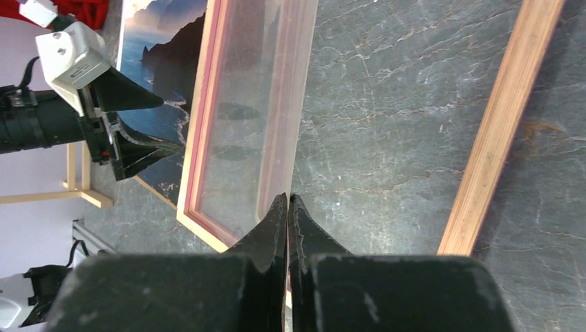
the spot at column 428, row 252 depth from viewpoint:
22.3 cm.
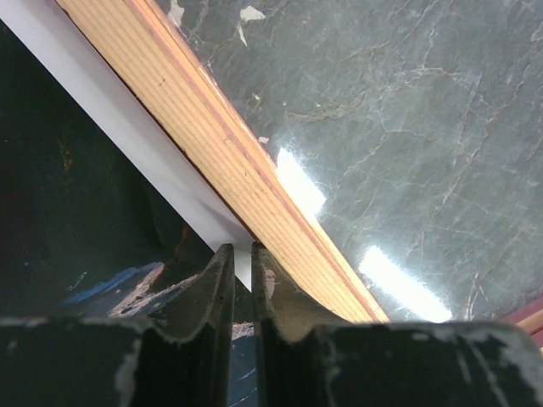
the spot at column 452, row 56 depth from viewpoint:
13.6 cm.
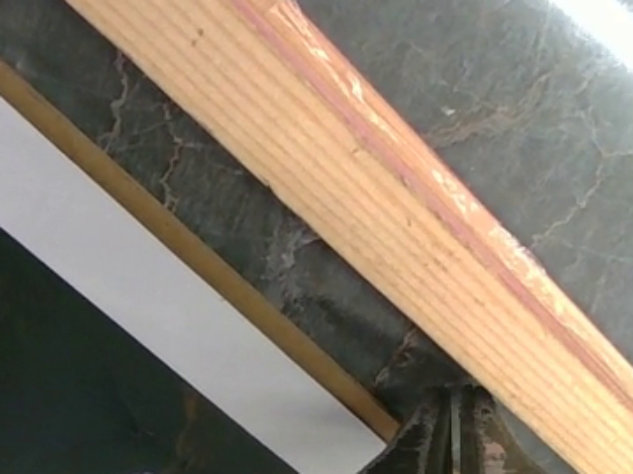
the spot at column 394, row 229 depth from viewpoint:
12.5 cm.
